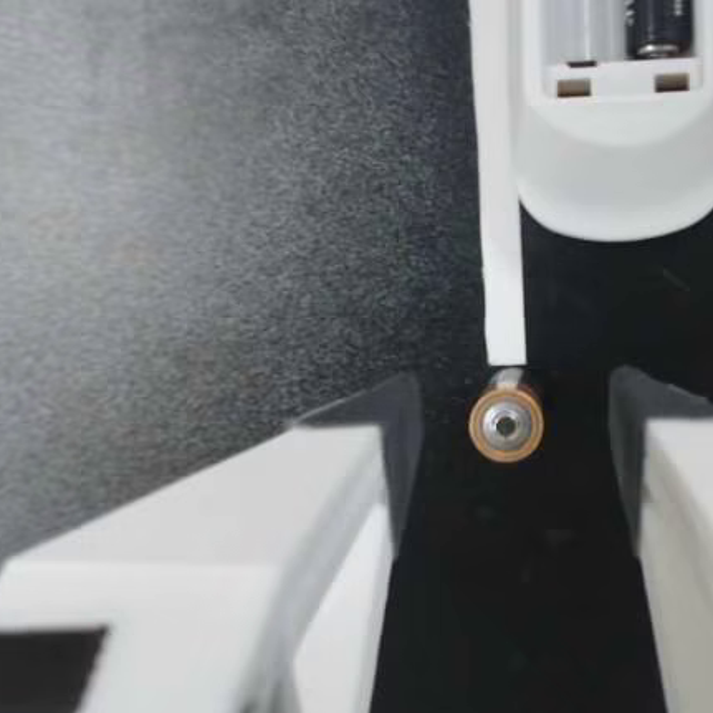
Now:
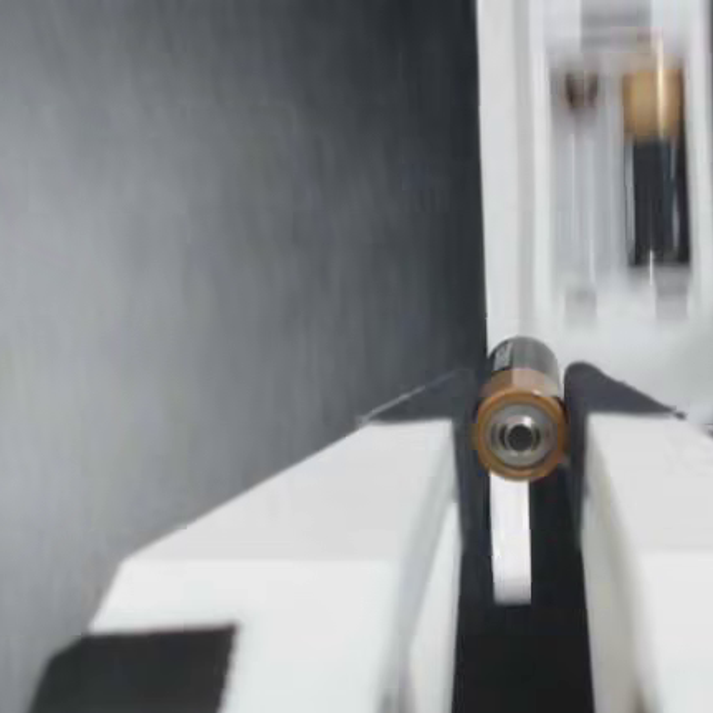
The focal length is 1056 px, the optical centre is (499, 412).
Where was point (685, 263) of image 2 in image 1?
[688, 48]
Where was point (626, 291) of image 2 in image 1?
[623, 77]
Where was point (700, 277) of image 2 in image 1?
[704, 58]
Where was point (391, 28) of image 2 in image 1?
out of view
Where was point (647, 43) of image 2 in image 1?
out of view
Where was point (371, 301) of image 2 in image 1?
[351, 91]
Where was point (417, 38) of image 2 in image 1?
out of view
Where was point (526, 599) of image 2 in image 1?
hidden
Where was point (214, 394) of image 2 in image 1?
[195, 199]
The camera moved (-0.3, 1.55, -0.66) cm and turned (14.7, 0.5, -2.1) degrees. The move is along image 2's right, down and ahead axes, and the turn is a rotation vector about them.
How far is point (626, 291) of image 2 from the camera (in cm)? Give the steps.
Same point in image 1: (623, 77)
Lens distortion: small
Corrected for the turn = (623, 77) rotated by (-14.7, -0.5, 2.1) degrees = (615, 363)
Parallax in y = 363 − 291 = 72 px
Pixels from centre = 363 − 412 = -49 px
Depth = (focal length × move down − pixels from centre × move ahead) ÷ parallax = (1056 × 1.55 − (-49) × (-0.66)) ÷ 72 = (1636.8 − 32.34) ÷ 72 = 1604.46 ÷ 72 = 22.3 cm
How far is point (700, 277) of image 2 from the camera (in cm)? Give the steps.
Same point in image 1: (704, 58)
Lens distortion: small
Corrected for the turn = (704, 58) rotated by (-14.7, -0.5, 2.1) degrees = (692, 349)
Parallax in y = 349 − 277 = 72 px
Pixels from centre = 349 − 412 = -63 px
Depth = (focal length × move down − pixels from centre × move ahead) ÷ parallax = (1056 × 1.55 − (-63) × (-0.66)) ÷ 72 = (1636.8 − 41.58) ÷ 72 = 1595.22 ÷ 72 = 22.2 cm
